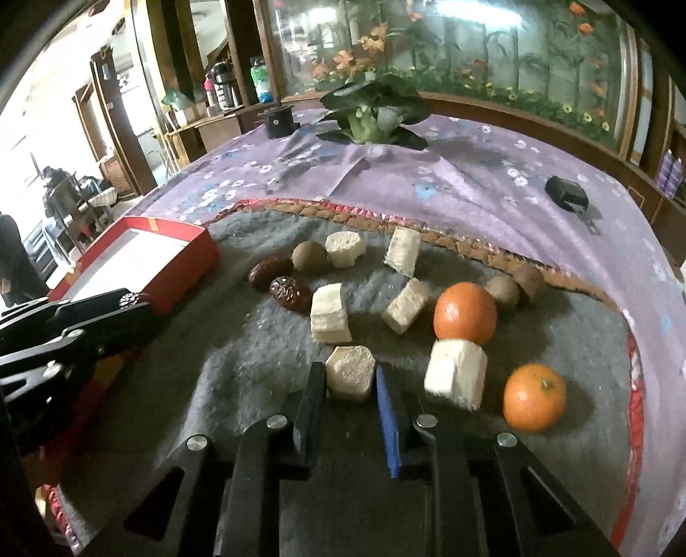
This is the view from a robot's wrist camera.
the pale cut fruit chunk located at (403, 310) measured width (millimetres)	14
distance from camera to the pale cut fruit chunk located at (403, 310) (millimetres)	128
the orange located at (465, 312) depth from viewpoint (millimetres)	114
